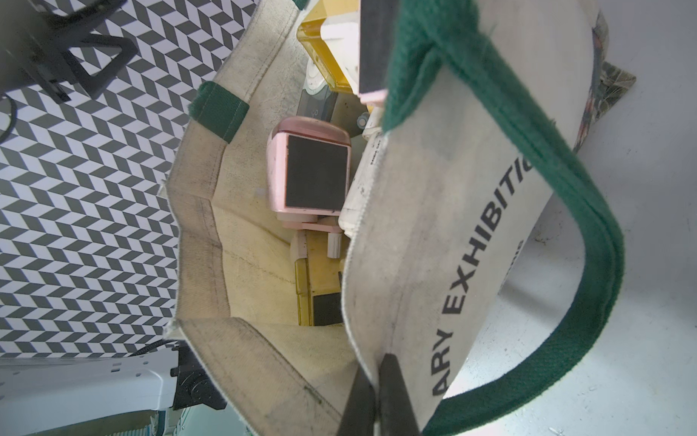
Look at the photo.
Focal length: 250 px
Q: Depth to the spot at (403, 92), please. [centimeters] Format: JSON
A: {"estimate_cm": 6.8}
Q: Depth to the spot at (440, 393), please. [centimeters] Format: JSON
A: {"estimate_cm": 11.2}
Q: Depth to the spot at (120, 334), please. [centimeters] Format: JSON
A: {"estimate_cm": 59.4}
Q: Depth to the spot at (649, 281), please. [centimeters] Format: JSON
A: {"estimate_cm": 16.1}
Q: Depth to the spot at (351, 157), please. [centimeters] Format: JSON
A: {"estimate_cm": 20.2}
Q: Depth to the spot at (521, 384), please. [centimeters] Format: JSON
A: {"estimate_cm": 11.7}
